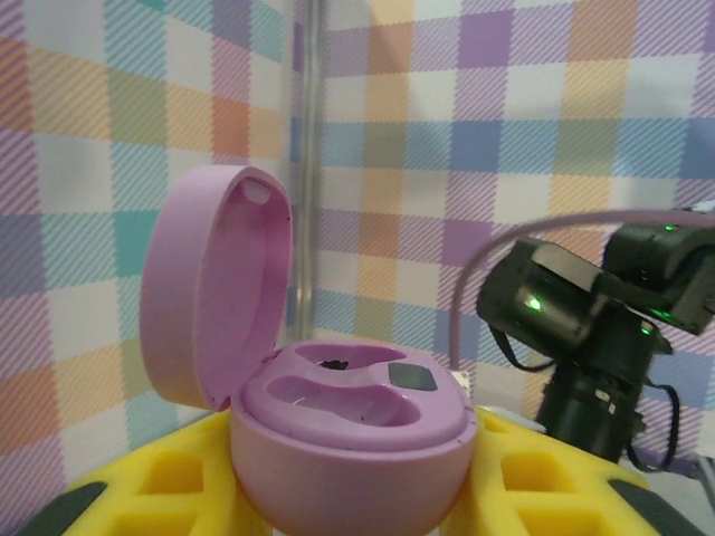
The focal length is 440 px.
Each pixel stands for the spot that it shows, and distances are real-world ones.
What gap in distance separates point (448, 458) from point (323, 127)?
91.1cm

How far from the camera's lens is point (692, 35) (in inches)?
24.50

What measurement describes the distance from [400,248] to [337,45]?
1.389 feet

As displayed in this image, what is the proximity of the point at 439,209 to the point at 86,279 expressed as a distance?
1.921 feet

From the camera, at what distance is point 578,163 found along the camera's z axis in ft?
2.33

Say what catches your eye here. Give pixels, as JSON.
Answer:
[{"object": "open purple case", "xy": [335, 413]}]

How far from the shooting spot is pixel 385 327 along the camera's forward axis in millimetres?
913

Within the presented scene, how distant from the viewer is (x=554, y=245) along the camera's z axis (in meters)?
0.29

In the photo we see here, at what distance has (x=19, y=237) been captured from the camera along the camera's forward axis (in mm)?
468

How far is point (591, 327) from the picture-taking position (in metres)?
0.29

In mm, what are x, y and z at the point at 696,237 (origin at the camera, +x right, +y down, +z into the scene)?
(220, -20, 276)

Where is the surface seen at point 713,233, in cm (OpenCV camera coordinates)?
(23.1, -2.3, 27.7)

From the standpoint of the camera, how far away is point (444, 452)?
0.06 metres

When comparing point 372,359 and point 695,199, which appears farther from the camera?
point 695,199

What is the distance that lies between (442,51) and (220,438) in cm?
84.1

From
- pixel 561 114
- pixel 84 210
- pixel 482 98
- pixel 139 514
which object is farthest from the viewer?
pixel 482 98

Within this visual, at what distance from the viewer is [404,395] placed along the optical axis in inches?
2.80

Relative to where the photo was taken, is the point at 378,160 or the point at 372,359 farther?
the point at 378,160
